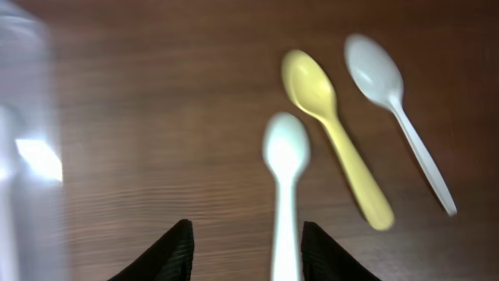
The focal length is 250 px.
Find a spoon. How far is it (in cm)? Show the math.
Location: (307, 84)
Endpoints: (287, 54), (393, 222)
Span in the image = sqrt((393 - 287)**2 + (222 - 54)**2) = 199 px
Real span ~ 16.8 cm
Depth = focal length * real span / span in the image = 250 * 16.8 / 199 = 21.1 cm
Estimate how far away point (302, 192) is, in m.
0.212
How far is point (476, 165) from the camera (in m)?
0.215
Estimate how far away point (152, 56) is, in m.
0.208
